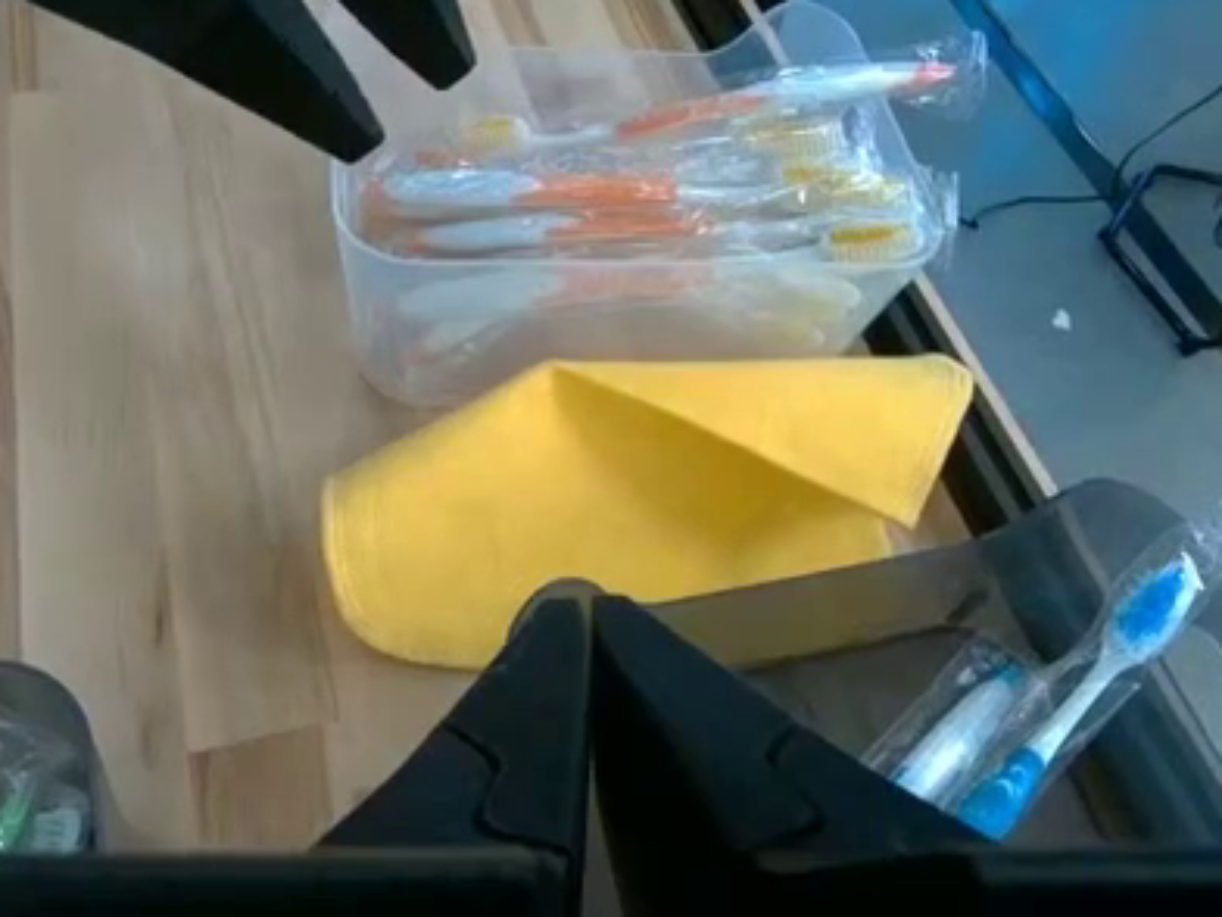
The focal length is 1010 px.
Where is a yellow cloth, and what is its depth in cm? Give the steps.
Pixel: (659, 478)
Edges: (328, 566), (971, 390)
Span in the image = √((971 − 328)² + (566 − 390)²) = 667 px
Actual span ≈ 21.5 cm
Depth = focal length × actual span / span in the image = 1010 × 21.5 / 667 = 32.6 cm
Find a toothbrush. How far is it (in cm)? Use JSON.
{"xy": [1145, 625], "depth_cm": 25.8}
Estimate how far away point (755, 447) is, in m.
0.322
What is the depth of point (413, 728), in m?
0.300
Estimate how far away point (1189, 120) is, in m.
2.049
